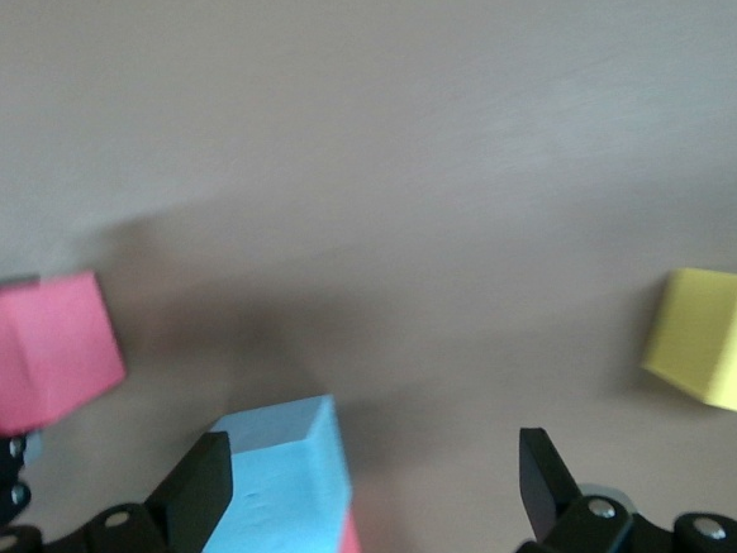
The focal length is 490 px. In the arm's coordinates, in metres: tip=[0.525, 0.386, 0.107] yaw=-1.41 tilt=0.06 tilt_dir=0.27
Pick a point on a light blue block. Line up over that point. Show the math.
Light blue block: at (285, 516)
Where the gripper would land: (388, 357)
Gap right in the picture ≈ -0.043 m
Gap up in the picture ≈ -0.056 m
Picture right, in the arm's axes = (cos(yaw), sin(yaw)) = (cos(-1.41), sin(-1.41)) = (0.160, -0.987)
Picture up, in the arm's axes = (-sin(yaw), cos(yaw)) = (0.987, 0.160)
Move = gap right * picture right + gap up * picture up = -0.043 * (0.160, -0.987) + (-0.056) * (0.987, 0.160) = (-0.062, 0.033) m
Target = tip + move = (0.525, 0.386) + (-0.062, 0.033) = (0.463, 0.419) m
Distance to move = sqrt((-0.062)^2 + 0.033^2) = 0.070 m
Lined up before moving (within 0.02 m)? 0.070 >= 0.02, so no
